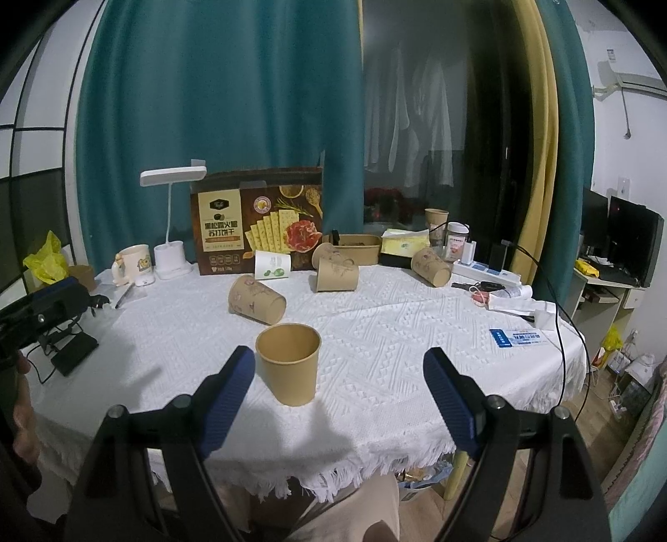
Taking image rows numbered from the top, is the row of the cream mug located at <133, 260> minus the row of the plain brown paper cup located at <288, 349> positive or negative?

Negative.

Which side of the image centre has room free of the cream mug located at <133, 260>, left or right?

Right.

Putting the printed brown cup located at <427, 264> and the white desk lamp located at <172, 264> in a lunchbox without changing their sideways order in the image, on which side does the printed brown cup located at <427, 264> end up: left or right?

Right.

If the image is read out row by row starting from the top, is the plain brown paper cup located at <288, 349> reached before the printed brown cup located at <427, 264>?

No.

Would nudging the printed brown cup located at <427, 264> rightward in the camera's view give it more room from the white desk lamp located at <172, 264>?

Yes.

